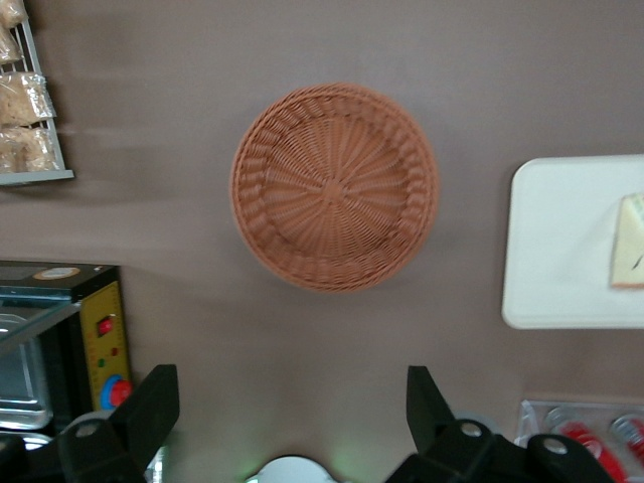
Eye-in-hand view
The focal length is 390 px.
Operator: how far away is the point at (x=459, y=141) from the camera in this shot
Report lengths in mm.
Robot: The estimated depth of the point at (x=459, y=141) from the camera is 573 mm.
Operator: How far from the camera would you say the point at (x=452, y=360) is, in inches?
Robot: Seen from the camera, the point at (x=452, y=360) lies at a depth of 25.9 in.
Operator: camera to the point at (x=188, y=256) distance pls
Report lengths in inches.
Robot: The point at (x=188, y=256) is at a depth of 25.6 in.
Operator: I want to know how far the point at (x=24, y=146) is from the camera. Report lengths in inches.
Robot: The z-distance from the camera to the point at (x=24, y=146) is 22.6 in.
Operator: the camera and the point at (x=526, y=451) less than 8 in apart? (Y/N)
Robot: Y
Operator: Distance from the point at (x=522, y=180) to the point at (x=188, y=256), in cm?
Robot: The 3D distance between the point at (x=188, y=256) and the point at (x=522, y=180) comes to 53.8 cm.
